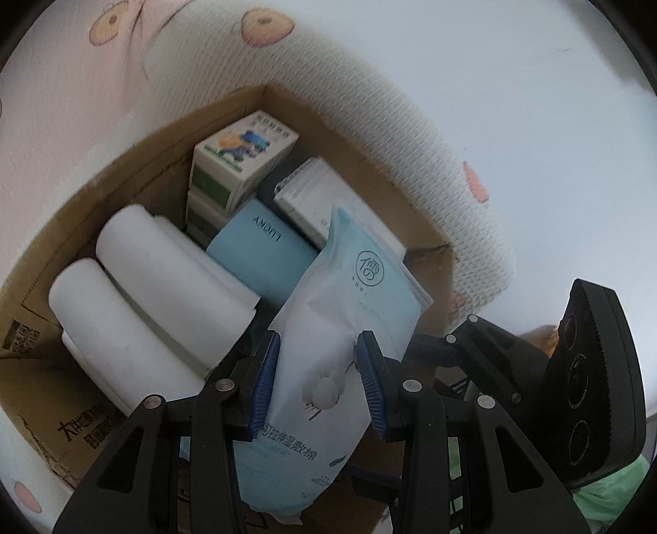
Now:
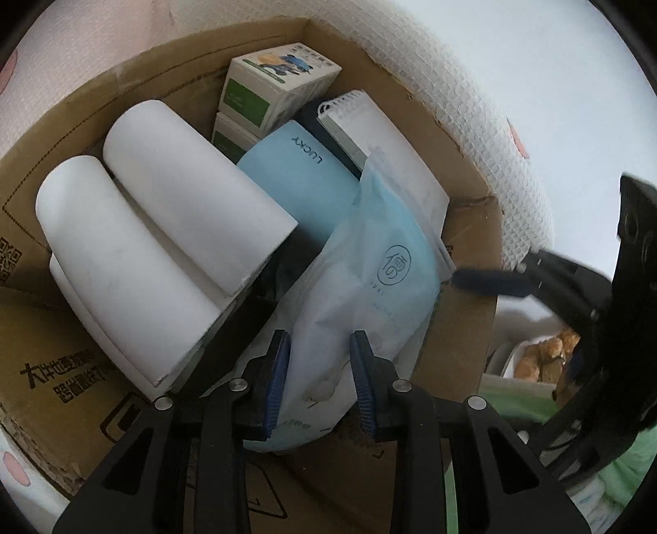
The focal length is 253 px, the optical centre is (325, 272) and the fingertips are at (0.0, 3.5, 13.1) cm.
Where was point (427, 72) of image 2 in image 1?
[381, 131]
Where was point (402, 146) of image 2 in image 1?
[358, 205]
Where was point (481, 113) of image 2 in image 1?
[435, 166]
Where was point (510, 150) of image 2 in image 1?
[465, 198]
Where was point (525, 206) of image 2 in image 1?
[482, 248]
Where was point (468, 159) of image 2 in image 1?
[421, 214]
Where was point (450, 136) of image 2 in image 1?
[403, 195]
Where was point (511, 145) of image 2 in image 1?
[467, 193]
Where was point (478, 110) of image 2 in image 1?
[432, 164]
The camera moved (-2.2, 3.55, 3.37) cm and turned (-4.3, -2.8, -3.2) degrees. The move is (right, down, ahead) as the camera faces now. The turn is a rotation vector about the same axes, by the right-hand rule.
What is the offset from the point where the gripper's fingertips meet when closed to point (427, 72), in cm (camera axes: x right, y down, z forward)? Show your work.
Match in image 1: (381, 131)
Lens distortion: too large to triangulate
Depth: about 15.5 cm
Right of the camera: about 8.9 cm
Down from the camera: about -17.5 cm
Offset = (right, down, depth) - fingertips = (8.9, -17.5, 15.5) - (0.0, 3.5, 13.1) = (8.9, -21.0, 2.4) cm
Would the fingertips close on that exact spot? no
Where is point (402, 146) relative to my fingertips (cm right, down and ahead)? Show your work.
Match in image 1: (358, 205)
Lens distortion: too large to triangulate
Depth: about 19.3 cm
Right of the camera: about 6.7 cm
Down from the camera: about -10.9 cm
Offset = (right, down, depth) - fingertips = (6.7, -10.9, 19.3) - (0.0, 3.5, 13.1) = (6.7, -14.4, 6.2) cm
Would the fingertips close on that exact spot? no
